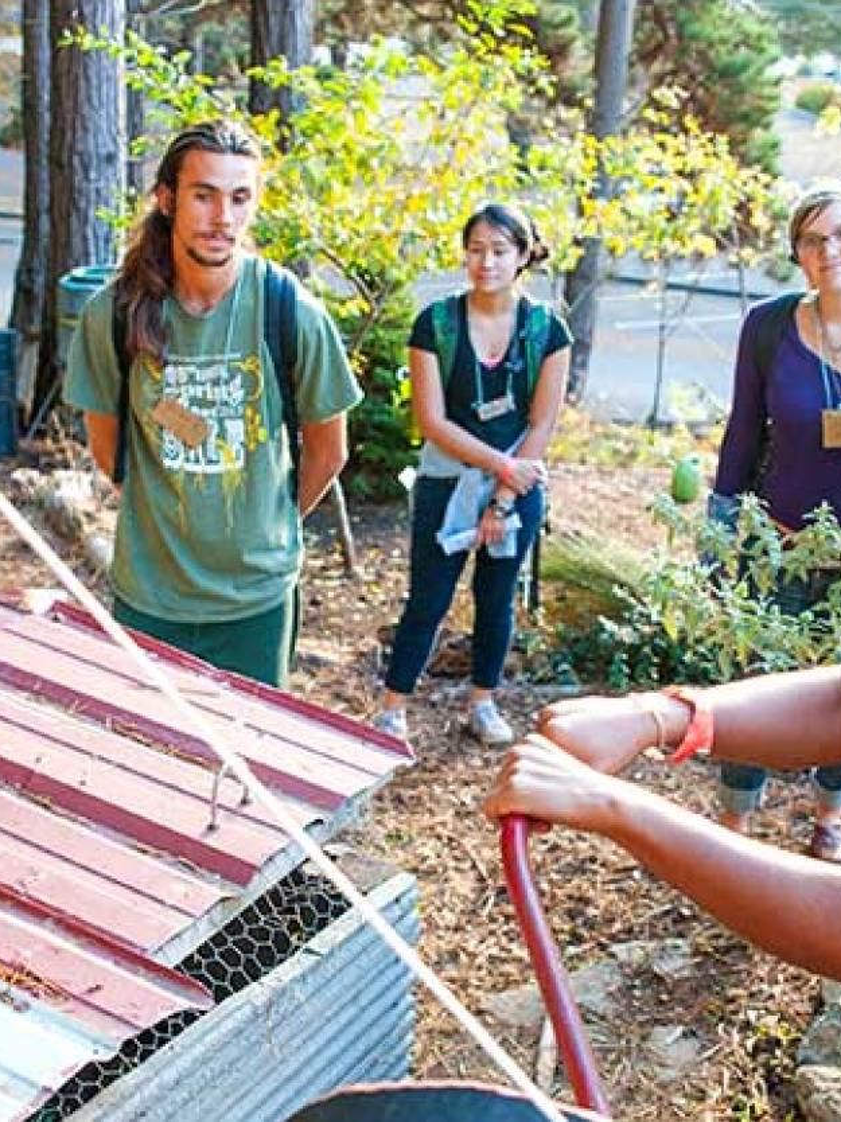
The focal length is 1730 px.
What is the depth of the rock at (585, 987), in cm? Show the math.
Endpoints: (492, 1020), (627, 980)
Real size ≈ 36.9 cm
Size in pixels = √((627 − 492)² + (1020 − 980)²) = 141 px
Distance from the camera = focal length × real size ÷ size in pixels = 1730 × 36.9 ÷ 141 = 452.7 cm
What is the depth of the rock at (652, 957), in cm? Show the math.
Endpoints: (609, 953), (693, 949)
Real size ≈ 22.7 cm
Size in pixels = √((693 − 609)² + (953 − 949)²) = 84 px
Distance from the camera = focal length × real size ÷ size in pixels = 1730 × 22.7 ÷ 84 = 467.5 cm
